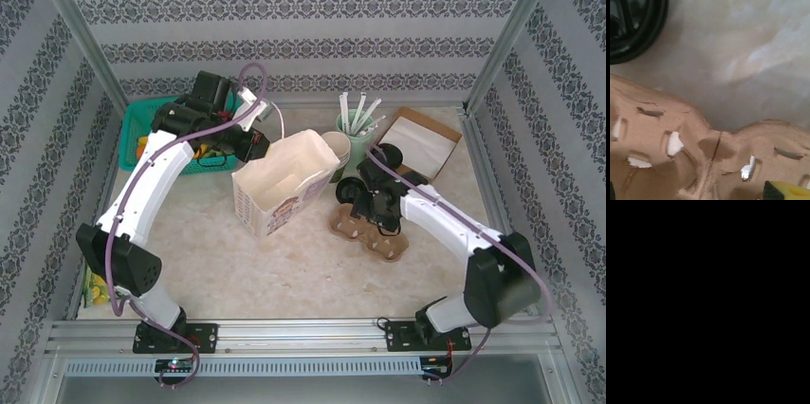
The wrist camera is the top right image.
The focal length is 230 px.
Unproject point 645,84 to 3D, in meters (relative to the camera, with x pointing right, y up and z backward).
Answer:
(-0.052, 0.012, -0.177)

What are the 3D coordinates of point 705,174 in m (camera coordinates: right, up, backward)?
(-0.003, -0.047, -0.141)

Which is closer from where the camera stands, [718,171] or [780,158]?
[718,171]

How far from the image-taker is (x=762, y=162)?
17.9 centimetres

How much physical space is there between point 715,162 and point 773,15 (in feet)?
0.356

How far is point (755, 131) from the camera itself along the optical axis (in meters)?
0.134

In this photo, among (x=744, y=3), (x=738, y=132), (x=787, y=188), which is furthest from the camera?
(x=744, y=3)

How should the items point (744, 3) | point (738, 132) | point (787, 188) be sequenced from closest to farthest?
point (787, 188), point (738, 132), point (744, 3)

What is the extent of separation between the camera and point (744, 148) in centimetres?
16.5

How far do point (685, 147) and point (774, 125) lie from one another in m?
0.075

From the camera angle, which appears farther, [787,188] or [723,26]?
[723,26]

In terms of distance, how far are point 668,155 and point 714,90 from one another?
0.217ft

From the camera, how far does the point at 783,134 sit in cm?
13.1

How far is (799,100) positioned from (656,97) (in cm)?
10.4

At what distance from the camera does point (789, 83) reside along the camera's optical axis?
170 mm

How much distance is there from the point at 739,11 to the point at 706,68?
0.046 m

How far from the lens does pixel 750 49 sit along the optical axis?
0.168m

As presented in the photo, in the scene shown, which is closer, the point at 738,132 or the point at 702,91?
the point at 738,132

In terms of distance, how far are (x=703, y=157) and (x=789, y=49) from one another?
0.097 metres

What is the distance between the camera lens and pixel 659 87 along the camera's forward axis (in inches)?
6.96

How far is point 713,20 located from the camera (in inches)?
6.56

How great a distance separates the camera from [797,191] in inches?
3.19

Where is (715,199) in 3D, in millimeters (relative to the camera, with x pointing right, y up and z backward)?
(4, -68, -151)
